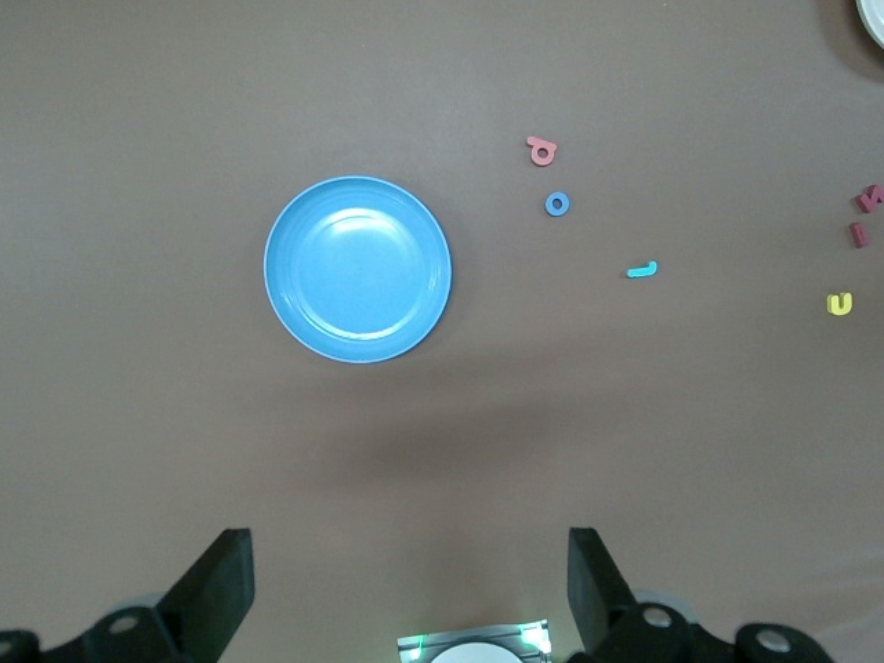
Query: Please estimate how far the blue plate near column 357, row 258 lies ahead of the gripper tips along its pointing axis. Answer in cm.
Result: About 42.6 cm.
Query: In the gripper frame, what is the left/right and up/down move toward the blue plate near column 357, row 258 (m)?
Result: 0.087 m left, 0.110 m up.
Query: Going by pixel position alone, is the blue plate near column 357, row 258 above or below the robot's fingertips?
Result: Above.
